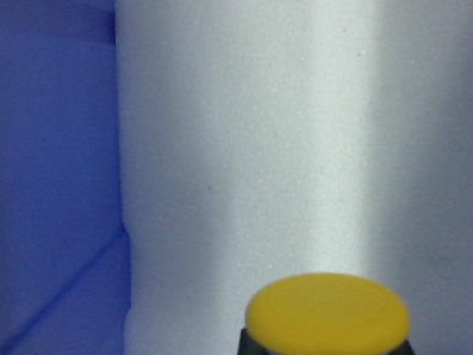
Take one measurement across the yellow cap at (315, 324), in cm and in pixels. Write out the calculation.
Actual size ≈ 4.1 cm
Opposite edges: (247, 324), (409, 324)
Size in the image = 409 - 247 = 162 px
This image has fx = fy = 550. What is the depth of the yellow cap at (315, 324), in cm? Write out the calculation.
Depth = focal length * actual size / size in the image = 550 * 4.1 / 162 = 13.9 cm
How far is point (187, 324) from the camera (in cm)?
22.4
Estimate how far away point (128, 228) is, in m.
0.218
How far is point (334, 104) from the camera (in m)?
0.210
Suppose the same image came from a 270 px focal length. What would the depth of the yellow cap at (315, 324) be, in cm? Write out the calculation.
Depth = focal length * actual size / size in the image = 270 * 4.1 / 162 = 6.8 cm
